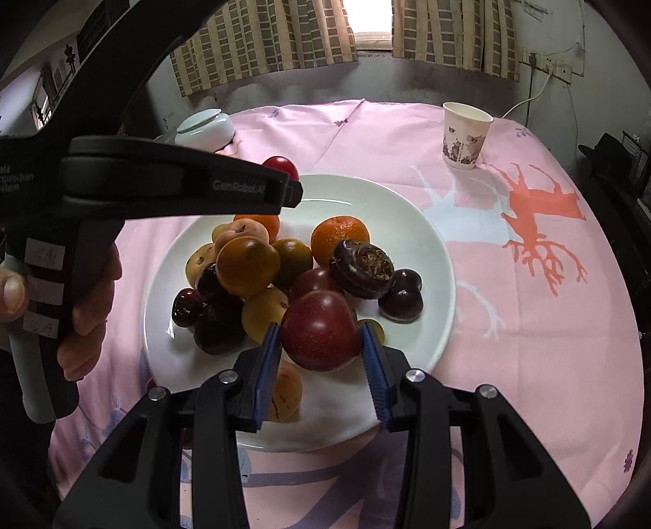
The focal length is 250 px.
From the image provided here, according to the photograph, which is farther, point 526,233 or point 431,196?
point 431,196

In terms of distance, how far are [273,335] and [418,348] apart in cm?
9.2

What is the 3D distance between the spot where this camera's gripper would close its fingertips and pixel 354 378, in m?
0.05

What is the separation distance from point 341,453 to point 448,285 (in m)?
0.13

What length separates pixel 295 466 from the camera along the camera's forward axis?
12.1cm

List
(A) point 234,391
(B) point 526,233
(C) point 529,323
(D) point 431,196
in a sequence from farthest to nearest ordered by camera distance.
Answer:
1. (D) point 431,196
2. (B) point 526,233
3. (C) point 529,323
4. (A) point 234,391

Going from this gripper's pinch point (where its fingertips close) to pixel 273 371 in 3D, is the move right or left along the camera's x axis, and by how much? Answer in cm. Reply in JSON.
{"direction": "left", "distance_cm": 2.1}

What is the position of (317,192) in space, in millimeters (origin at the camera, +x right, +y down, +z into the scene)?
(-5, -78, 256)

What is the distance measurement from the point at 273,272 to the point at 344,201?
12.8cm

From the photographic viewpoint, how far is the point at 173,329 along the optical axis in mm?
185

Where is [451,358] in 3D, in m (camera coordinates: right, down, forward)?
(0.089, 0.064, 0.149)

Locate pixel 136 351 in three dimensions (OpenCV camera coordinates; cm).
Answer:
(-18.1, 8.4, 18.5)

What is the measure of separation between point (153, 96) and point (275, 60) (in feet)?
3.14

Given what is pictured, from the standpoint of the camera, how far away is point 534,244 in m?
0.18

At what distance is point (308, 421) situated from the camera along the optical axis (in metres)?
0.13

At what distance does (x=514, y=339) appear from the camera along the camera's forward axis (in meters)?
0.14

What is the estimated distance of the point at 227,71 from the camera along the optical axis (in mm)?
854

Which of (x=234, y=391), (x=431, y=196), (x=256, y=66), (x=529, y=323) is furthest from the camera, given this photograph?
(x=256, y=66)

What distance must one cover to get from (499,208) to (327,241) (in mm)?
204

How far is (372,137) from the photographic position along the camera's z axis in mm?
374

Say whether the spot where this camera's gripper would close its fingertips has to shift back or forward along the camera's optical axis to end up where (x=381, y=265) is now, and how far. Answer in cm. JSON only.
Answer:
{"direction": "forward", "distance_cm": 2.0}

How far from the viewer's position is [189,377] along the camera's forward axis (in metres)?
0.16

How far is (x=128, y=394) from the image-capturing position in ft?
0.51

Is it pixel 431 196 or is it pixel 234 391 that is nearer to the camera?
pixel 234 391

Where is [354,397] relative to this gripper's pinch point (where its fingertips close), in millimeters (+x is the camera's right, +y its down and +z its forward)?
(19, 44, 9)

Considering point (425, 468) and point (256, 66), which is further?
point (256, 66)

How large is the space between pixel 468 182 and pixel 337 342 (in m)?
0.28
